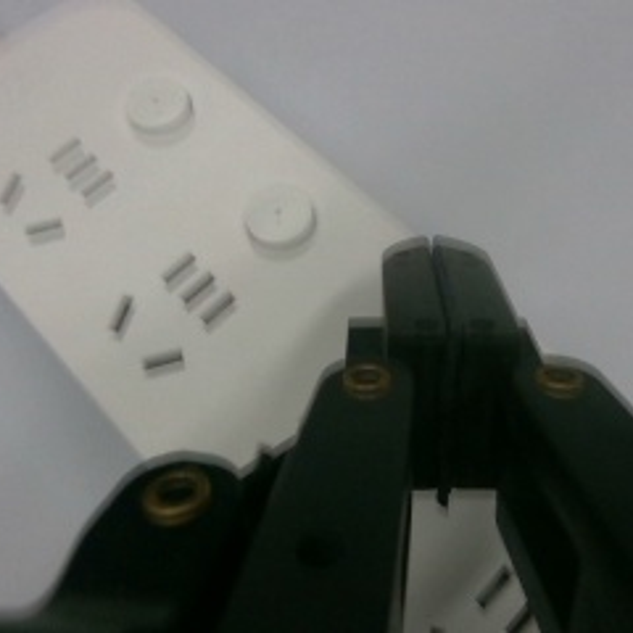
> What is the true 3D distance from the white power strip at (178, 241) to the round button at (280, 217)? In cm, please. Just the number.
2.2
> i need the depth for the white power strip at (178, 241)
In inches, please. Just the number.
4.7
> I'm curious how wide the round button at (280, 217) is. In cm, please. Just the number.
1.4
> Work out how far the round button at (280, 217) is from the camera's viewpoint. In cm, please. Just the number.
12.0
